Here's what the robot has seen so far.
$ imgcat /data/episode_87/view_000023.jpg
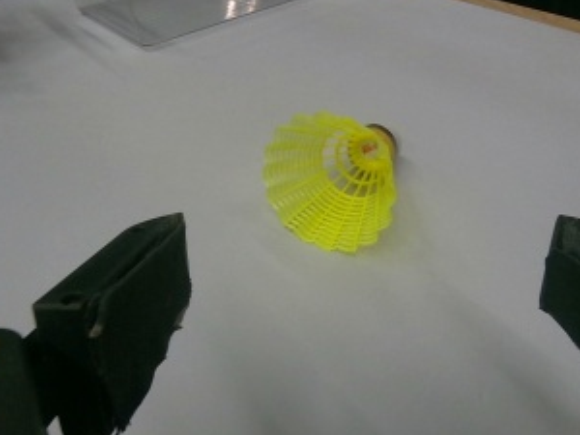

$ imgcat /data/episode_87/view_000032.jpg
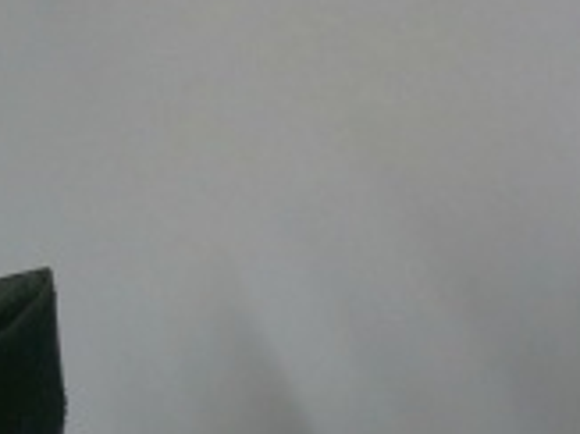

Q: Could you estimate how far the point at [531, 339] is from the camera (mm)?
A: 172 millimetres
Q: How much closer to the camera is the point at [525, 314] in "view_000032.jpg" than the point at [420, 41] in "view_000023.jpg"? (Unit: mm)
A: 187 millimetres
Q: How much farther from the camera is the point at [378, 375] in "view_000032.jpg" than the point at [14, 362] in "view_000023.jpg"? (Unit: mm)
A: 109 millimetres
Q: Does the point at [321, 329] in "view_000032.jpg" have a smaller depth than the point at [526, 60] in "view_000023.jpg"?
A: yes
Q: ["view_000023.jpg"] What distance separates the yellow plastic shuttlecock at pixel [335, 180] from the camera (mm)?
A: 216 millimetres
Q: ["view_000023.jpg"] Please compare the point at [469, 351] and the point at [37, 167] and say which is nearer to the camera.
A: the point at [469, 351]
